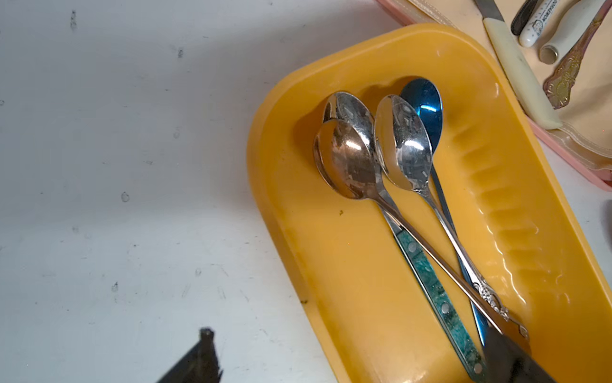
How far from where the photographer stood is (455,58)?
0.19m

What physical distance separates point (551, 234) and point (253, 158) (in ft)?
0.63

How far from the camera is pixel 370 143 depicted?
197 millimetres

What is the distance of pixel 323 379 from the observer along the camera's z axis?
0.21 metres

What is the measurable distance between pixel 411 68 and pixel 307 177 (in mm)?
99

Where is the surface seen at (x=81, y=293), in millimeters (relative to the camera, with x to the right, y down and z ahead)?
(-124, 52, 203)

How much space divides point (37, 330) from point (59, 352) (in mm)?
16

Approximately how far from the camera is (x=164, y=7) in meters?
0.22

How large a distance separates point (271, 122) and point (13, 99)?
0.16m

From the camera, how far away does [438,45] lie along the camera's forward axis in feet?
0.60

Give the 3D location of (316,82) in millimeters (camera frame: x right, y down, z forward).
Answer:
(7, -58, 178)

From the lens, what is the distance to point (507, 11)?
0.825ft

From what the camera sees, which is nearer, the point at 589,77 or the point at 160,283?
the point at 160,283

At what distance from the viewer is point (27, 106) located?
0.21m

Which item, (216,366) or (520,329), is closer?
(216,366)

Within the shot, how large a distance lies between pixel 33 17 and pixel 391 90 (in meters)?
0.23

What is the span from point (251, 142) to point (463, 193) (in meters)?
0.16

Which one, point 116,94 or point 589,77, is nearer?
point 116,94

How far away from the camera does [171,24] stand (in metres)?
0.22

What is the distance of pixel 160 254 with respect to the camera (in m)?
0.21

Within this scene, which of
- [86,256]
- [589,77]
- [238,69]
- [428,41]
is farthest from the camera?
[589,77]

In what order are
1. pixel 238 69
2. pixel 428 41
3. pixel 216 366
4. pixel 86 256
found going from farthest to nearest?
1. pixel 238 69
2. pixel 86 256
3. pixel 428 41
4. pixel 216 366

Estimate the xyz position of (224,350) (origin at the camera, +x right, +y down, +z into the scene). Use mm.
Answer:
(-47, 89, 209)
